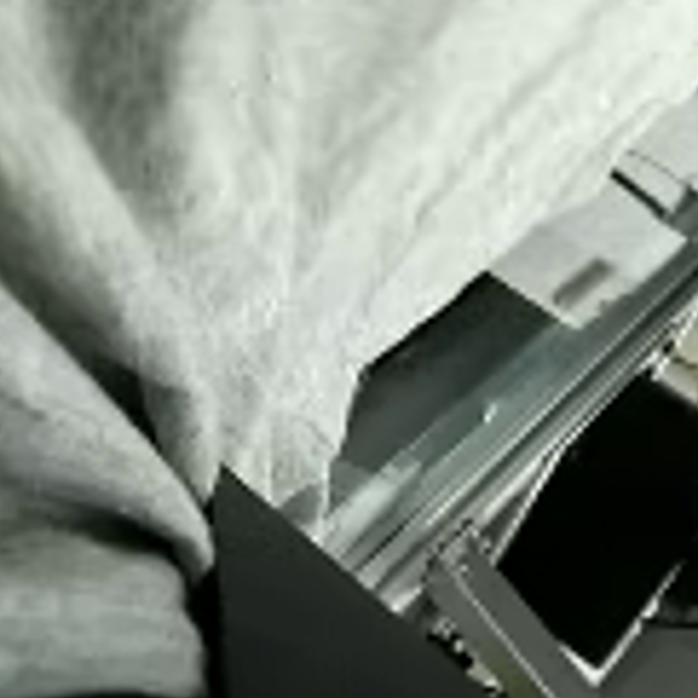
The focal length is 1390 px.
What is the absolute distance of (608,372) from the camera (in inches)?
27.25

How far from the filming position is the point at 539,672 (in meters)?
0.528

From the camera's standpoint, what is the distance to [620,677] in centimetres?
160.2

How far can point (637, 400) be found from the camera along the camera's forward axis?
0.692m

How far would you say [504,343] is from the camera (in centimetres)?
51.3

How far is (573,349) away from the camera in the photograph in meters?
0.646

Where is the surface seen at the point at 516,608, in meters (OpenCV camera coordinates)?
(0.064, 0.101, 0.553)

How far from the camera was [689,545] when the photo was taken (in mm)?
661

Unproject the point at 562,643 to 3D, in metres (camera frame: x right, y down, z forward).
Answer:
(0.104, 0.145, 0.705)

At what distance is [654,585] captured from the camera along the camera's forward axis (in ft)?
2.205

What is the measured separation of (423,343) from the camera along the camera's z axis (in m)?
0.460

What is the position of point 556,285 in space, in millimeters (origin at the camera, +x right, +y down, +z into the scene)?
(79, -25, 545)
